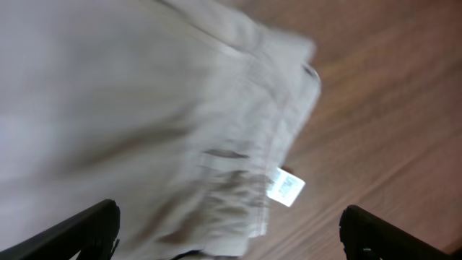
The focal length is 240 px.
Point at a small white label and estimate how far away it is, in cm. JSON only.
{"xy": [284, 190], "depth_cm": 27.8}
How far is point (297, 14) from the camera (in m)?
0.23
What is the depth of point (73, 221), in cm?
7.2
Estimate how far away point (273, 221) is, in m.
0.29
